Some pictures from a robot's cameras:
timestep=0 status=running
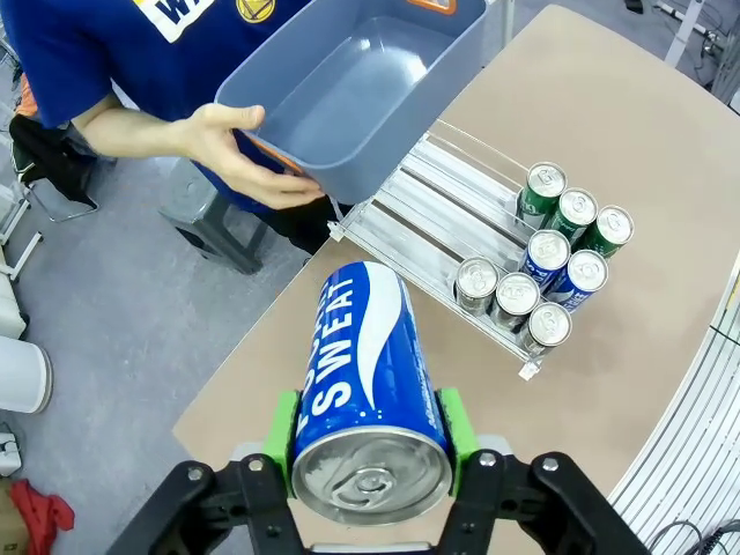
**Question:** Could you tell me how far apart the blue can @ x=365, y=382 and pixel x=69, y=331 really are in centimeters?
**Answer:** The Euclidean distance from the blue can @ x=365, y=382 to pixel x=69, y=331 measures 227.3 cm.

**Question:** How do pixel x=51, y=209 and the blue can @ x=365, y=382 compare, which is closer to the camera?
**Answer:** In the depth comparison of pixel x=51, y=209 and the blue can @ x=365, y=382, the closer one is the blue can @ x=365, y=382.

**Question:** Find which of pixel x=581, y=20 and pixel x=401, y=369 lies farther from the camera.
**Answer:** Ranking pixel x=581, y=20 and pixel x=401, y=369 by depth, the farther comes out as pixel x=581, y=20.

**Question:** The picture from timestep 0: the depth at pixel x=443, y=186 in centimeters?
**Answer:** From where the picture was taken, pixel x=443, y=186 is about 65.6 cm away.

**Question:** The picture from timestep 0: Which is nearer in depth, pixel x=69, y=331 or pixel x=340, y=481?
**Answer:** Between pixel x=69, y=331 and pixel x=340, y=481, the lens is nearest to pixel x=340, y=481.

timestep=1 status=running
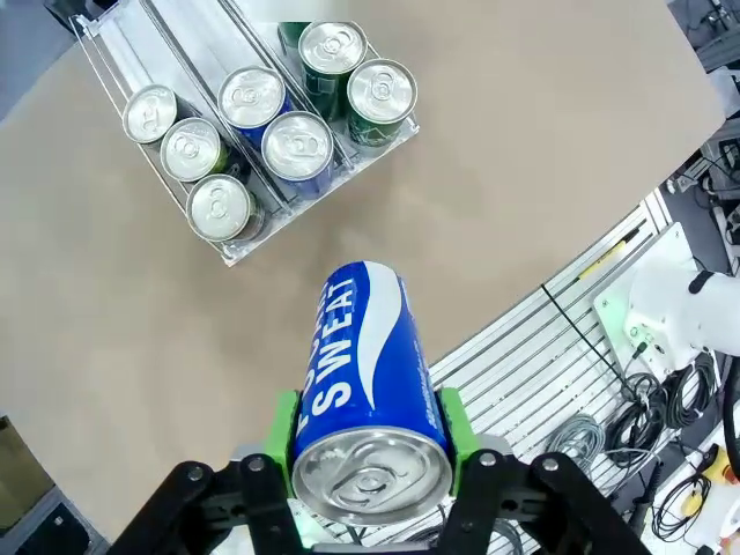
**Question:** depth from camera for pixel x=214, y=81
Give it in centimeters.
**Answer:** Pixel x=214, y=81 appears at a camera distance of 40.0 cm.

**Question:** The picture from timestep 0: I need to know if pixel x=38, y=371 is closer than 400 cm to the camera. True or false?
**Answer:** True.

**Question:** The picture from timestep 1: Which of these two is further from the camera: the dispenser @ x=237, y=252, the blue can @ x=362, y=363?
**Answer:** Comparing how far the dispenser @ x=237, y=252 and the blue can @ x=362, y=363 are from the camera, the farther is the dispenser.

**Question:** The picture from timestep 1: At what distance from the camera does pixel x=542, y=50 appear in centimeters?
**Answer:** From the lens, pixel x=542, y=50 is about 42.9 cm away.

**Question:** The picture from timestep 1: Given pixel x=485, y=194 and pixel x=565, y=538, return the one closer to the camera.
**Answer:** When pixel x=485, y=194 and pixel x=565, y=538 are compared by distance to the camera, the closer is pixel x=565, y=538.

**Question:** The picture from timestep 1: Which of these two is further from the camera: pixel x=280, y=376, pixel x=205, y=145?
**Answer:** Comparing pixel x=280, y=376 with pixel x=205, y=145, the object at greater depth is pixel x=280, y=376.

